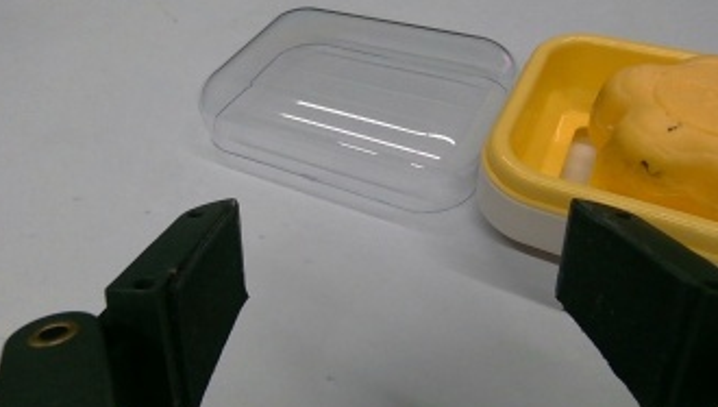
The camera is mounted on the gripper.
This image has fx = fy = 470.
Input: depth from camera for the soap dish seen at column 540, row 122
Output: 188 mm
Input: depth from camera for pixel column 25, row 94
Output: 262 mm
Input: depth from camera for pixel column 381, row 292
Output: 162 mm
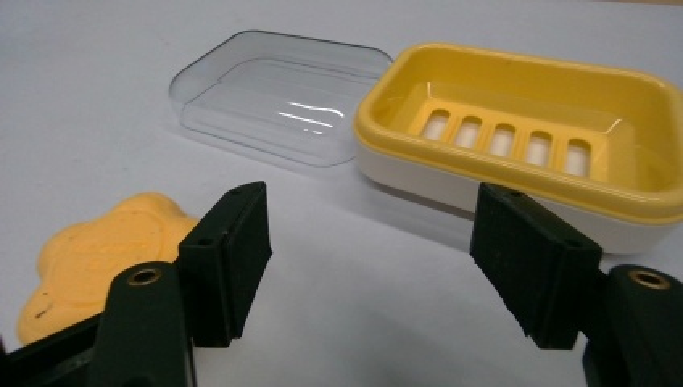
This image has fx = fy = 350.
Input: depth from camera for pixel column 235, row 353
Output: 126 mm
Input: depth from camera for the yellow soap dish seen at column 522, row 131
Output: 182 mm
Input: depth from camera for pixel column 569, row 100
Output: 179 mm
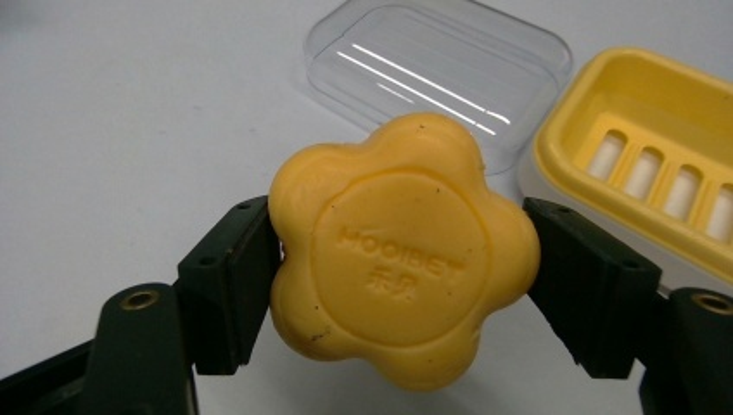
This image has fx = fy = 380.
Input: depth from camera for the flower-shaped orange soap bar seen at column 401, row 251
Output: 73 mm
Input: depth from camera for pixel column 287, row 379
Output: 138 mm
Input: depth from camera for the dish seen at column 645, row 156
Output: 180 mm
